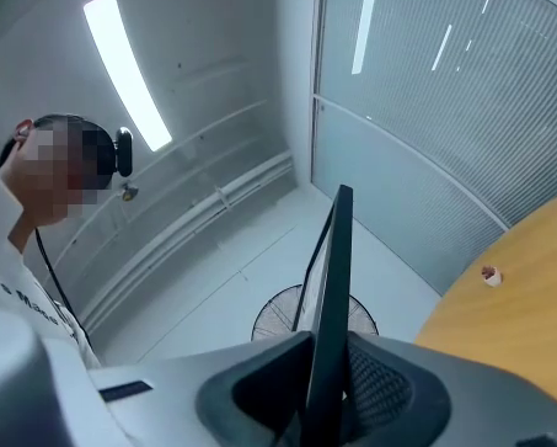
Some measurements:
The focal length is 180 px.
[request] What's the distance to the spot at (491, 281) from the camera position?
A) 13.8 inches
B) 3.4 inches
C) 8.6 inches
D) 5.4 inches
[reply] A)
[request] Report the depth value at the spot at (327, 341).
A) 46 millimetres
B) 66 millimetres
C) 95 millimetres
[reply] C)
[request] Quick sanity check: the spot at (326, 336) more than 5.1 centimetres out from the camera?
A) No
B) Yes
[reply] B)
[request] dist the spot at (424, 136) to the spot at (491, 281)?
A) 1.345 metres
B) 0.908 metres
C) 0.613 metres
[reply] B)
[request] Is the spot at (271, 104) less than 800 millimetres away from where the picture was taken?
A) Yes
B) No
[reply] B)
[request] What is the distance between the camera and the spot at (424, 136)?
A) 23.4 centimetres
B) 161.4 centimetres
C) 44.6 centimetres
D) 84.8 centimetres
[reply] D)
